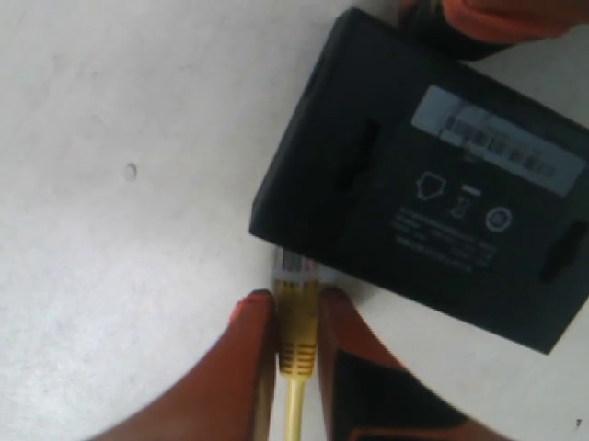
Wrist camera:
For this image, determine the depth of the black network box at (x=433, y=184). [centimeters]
Approximately 9.8 cm.

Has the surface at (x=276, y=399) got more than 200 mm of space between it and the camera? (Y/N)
N.

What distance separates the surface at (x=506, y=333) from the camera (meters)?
Around 0.108 m.

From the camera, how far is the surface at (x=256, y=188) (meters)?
The depth is 0.122 m.

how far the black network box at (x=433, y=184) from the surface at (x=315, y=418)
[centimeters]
Close to 8.9 cm.

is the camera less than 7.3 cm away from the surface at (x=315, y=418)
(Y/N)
N.

